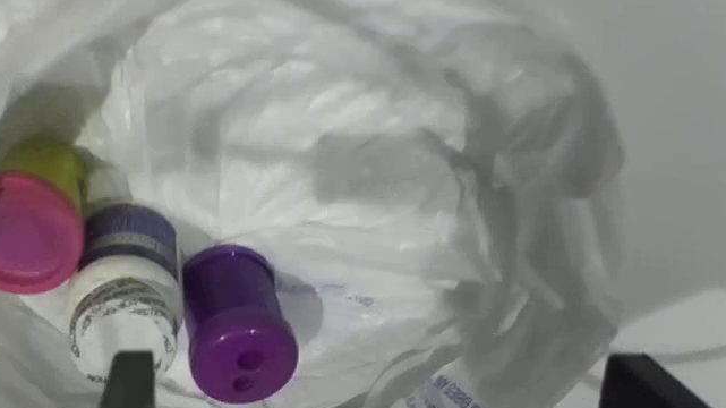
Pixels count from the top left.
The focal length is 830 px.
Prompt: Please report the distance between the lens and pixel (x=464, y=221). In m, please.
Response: 0.374 m.

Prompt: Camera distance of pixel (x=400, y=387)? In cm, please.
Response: 40.2 cm.

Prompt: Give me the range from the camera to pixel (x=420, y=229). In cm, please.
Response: 37.7 cm.

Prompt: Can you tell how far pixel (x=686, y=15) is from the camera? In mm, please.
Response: 357 mm.

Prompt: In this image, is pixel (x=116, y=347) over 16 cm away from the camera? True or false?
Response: True.

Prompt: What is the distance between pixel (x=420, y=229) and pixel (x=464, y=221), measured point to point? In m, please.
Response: 0.019 m.

